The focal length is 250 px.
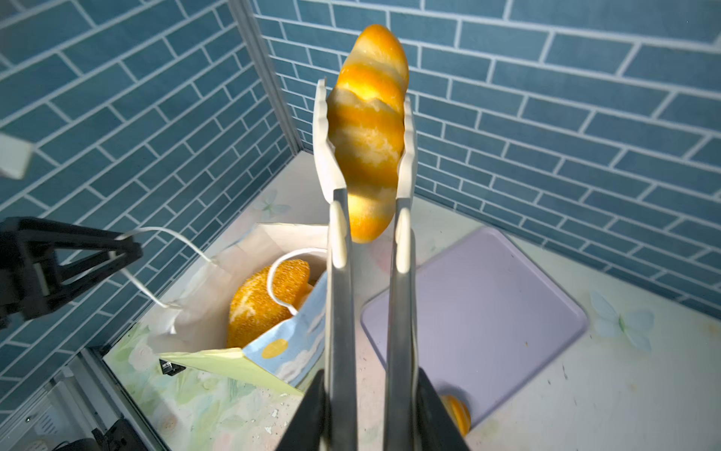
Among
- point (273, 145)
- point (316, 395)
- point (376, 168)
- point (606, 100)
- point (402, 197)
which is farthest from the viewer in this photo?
point (273, 145)

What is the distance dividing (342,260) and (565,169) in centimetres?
51.4

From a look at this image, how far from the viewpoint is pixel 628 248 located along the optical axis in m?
0.485

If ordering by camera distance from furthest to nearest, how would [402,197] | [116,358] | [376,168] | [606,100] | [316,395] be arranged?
[116,358]
[606,100]
[376,168]
[402,197]
[316,395]

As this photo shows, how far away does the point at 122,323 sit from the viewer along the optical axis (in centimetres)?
63.4

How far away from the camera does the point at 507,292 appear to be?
538mm

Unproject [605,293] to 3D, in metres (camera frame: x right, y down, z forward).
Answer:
(0.489, 0.110, 0.520)

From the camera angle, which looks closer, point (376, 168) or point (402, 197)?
point (402, 197)

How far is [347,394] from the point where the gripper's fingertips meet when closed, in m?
0.020

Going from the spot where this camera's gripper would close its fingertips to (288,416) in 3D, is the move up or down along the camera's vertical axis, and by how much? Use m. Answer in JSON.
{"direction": "down", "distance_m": 0.264}

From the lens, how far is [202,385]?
0.515 metres

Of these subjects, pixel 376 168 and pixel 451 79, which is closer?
pixel 376 168

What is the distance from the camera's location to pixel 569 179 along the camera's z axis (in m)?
0.451

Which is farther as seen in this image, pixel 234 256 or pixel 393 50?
pixel 234 256

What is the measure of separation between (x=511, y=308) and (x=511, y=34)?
0.446 meters

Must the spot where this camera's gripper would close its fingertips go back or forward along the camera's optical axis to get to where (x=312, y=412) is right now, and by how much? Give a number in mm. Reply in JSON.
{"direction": "back", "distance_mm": 23}

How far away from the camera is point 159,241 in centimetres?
62.1

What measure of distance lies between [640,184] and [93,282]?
71.5 centimetres

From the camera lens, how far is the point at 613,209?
0.448m

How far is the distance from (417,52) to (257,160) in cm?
54.2

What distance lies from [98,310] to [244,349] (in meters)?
0.572

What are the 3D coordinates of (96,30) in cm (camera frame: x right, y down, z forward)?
(-44.7, -31.9, 42.1)

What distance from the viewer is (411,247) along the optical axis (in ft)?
0.321

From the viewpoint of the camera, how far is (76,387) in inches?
21.28

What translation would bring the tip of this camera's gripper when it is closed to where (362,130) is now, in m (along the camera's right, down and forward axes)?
(-0.001, -0.108, 0.054)

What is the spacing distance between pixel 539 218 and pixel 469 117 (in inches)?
10.24

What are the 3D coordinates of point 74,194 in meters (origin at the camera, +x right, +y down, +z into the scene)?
(-0.546, -0.073, 0.474)
